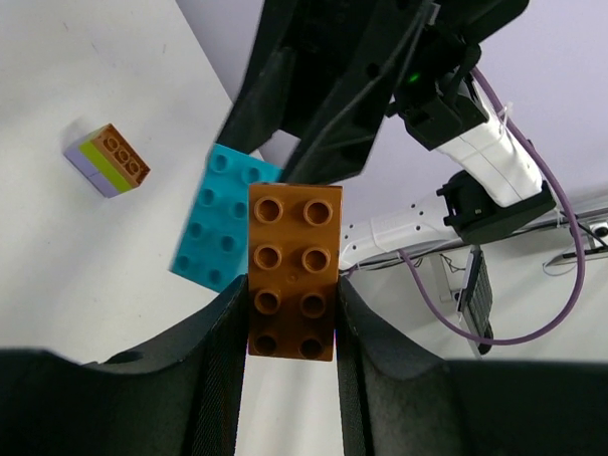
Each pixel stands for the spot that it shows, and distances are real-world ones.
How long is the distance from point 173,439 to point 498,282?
1206 millimetres

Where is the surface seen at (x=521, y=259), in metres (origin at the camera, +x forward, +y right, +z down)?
(1.050, 0.588, 0.086)

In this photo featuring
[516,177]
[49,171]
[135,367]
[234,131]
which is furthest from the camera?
[516,177]

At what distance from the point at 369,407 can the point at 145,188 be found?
0.496m

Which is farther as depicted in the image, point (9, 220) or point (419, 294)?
point (419, 294)

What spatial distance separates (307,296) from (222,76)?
2.461ft

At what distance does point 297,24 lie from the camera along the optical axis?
8.07 inches

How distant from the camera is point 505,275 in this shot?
1092 millimetres

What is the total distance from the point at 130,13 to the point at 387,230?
49.0 cm

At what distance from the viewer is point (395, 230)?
1.889ft

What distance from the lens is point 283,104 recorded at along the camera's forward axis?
0.778 feet

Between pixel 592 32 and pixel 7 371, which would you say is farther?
pixel 592 32

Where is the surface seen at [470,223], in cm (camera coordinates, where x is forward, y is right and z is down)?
(52.2, 22.3, -0.6)

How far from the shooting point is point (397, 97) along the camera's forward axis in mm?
306

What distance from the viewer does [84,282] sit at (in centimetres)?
39.4

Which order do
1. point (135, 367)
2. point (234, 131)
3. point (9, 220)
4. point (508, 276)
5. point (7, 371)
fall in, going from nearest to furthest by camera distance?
point (7, 371) < point (135, 367) < point (234, 131) < point (9, 220) < point (508, 276)

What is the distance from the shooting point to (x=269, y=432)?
617 millimetres

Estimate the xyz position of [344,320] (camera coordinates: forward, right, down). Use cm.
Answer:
(10.8, 1.1, 2.6)

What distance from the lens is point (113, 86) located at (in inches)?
19.81

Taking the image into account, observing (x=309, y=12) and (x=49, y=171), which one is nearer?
(x=309, y=12)

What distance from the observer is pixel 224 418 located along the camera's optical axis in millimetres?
97

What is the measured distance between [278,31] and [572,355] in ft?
4.758

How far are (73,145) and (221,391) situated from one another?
41.0 cm
